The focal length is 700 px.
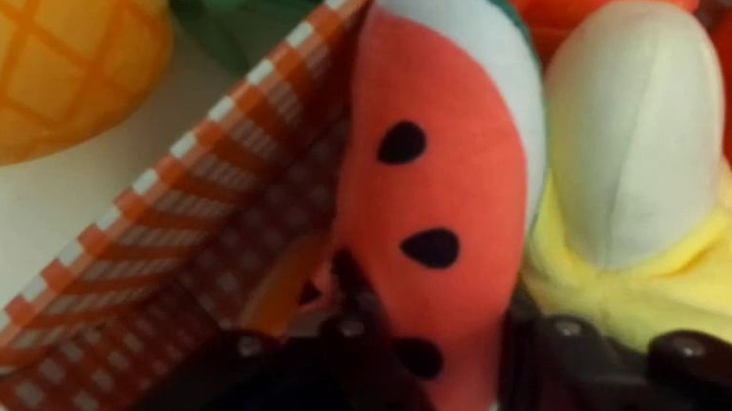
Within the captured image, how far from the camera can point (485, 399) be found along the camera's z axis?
14.5 cm

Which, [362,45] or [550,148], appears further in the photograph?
[550,148]

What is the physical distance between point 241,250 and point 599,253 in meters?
0.111

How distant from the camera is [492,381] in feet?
0.478

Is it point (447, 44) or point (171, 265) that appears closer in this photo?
point (447, 44)

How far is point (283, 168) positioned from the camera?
0.213 m

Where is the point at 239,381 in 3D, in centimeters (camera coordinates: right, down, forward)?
(-2.0, 2.8, 10.8)

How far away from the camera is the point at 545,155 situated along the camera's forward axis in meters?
0.151

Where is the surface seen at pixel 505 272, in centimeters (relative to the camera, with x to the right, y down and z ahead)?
(2.7, 1.3, 14.4)

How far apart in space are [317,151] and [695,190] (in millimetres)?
107

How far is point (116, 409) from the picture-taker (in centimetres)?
16.6

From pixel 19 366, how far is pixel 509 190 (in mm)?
112

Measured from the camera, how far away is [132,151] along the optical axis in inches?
9.02

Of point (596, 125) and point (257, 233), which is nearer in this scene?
point (596, 125)

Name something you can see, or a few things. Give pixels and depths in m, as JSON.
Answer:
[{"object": "checked basket", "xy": [206, 138], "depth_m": 0.136}, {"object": "plush banana", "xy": [628, 138], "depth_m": 0.157}, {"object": "watermelon plush toy", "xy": [445, 177], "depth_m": 0.137}]

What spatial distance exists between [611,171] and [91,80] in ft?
0.404

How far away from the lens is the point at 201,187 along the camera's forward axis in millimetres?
154

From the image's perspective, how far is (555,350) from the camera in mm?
124
